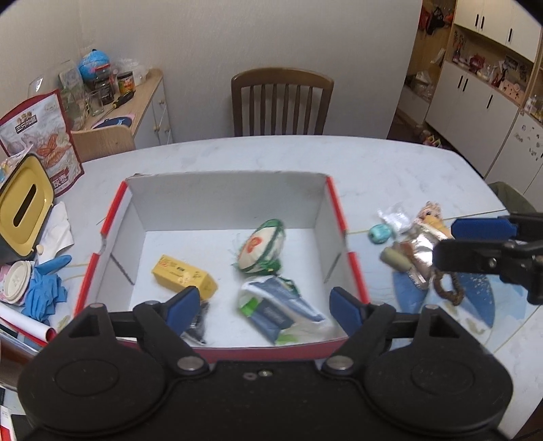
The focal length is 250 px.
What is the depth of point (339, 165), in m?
0.516
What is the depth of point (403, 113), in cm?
250.9
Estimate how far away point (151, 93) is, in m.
0.720
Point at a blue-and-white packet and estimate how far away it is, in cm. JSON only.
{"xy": [282, 309], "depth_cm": 25.0}
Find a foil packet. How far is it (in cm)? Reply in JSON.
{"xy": [419, 248], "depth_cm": 33.9}
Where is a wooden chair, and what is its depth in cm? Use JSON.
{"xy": [283, 76], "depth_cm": 92.7}
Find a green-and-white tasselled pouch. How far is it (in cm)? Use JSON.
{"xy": [263, 246], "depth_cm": 28.6}
